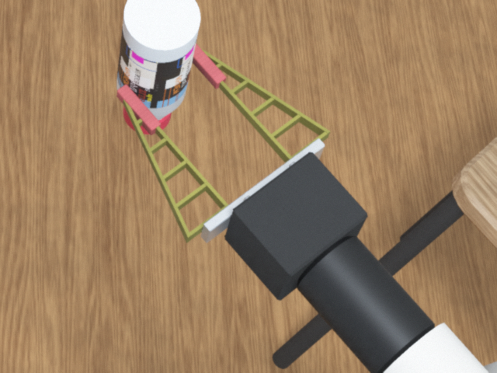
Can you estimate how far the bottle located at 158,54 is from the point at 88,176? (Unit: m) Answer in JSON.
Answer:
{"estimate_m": 1.42}
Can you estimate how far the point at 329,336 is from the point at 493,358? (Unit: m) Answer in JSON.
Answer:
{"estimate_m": 0.31}
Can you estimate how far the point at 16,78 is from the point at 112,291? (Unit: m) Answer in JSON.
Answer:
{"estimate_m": 0.35}
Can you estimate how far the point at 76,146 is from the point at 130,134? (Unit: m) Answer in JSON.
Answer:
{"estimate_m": 0.10}
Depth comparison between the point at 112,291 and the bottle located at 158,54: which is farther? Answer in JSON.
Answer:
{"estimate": "point at 112,291"}
